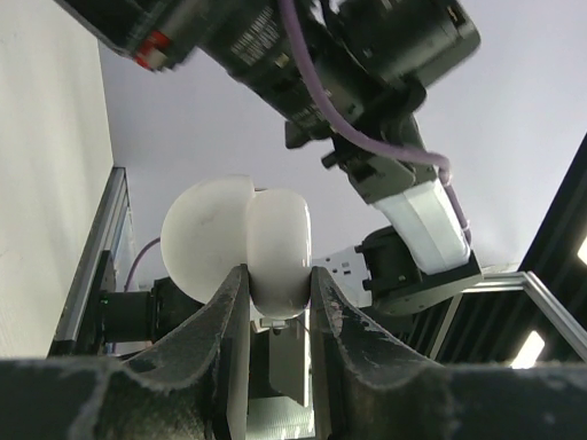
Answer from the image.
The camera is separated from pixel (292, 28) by 21.8 cm.
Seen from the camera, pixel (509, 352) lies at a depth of 264.9 cm.
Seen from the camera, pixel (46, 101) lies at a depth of 39.7 cm.
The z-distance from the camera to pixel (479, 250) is 105.8 cm.
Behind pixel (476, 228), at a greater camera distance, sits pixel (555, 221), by 133.4 cm.
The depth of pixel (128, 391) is 3.3 cm.
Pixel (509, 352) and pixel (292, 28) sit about 288.0 cm from each other.
